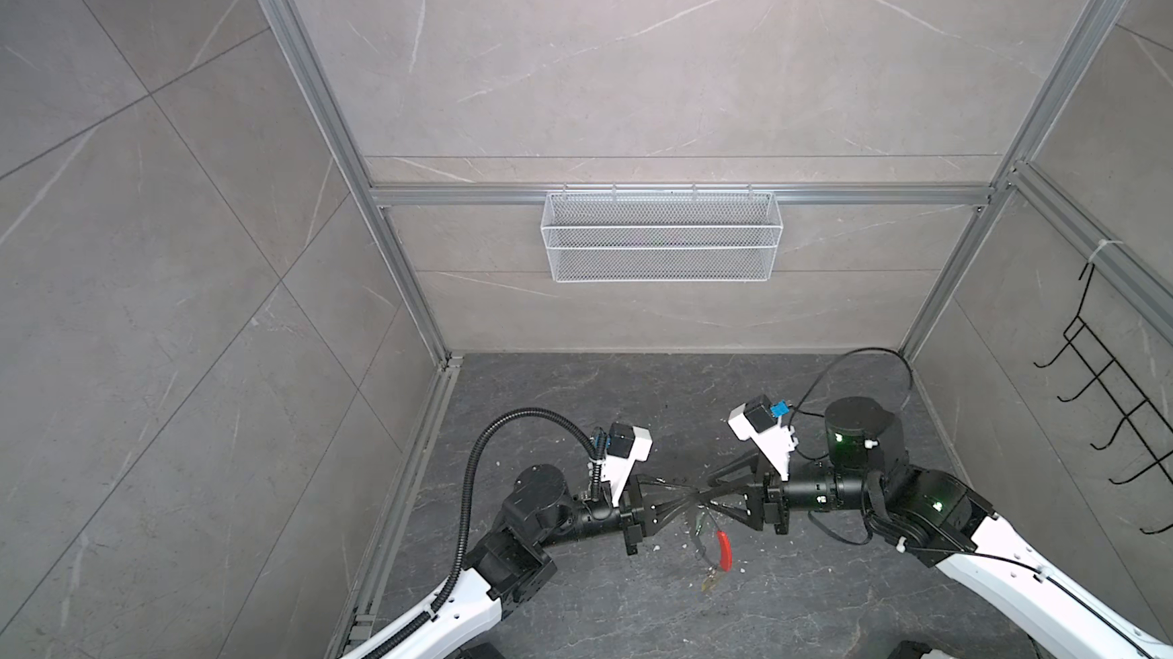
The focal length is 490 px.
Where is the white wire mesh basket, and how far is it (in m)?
(581, 230), 0.919 m
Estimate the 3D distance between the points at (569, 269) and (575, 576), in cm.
58.4
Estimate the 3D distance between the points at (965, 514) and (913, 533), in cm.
5.5
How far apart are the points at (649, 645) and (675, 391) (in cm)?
54.9
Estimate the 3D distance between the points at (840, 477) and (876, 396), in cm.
70.4
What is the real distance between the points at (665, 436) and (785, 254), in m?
0.468
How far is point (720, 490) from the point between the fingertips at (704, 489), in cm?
4.3
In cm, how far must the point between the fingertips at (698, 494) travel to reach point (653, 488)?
6.3
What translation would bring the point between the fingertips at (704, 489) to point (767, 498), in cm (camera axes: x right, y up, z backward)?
6.0, 0.5, 7.9
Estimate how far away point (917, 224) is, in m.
0.997
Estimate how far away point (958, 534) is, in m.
0.449
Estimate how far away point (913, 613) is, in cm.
83.8
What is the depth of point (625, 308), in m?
1.165
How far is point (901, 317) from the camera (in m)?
1.192
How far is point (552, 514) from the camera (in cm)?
52.6
